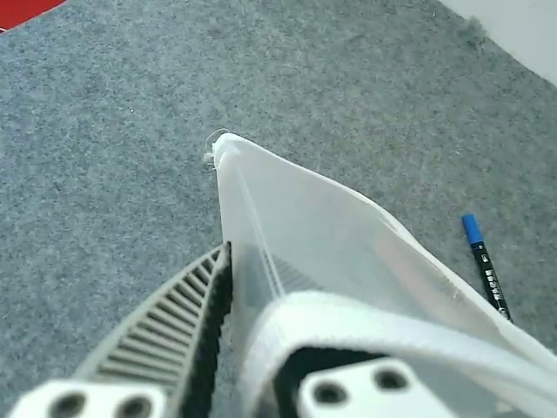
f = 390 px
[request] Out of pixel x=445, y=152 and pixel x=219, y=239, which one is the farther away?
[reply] pixel x=445, y=152
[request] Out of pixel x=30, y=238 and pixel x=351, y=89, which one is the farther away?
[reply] pixel x=351, y=89
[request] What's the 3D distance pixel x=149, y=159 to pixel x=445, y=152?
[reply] 27.4 cm
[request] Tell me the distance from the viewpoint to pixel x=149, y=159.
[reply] 34.2 cm
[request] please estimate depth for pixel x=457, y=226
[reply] 34.7 cm
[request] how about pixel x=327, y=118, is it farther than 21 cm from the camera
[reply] yes
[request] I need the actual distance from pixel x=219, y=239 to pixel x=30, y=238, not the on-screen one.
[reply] 14.5 cm
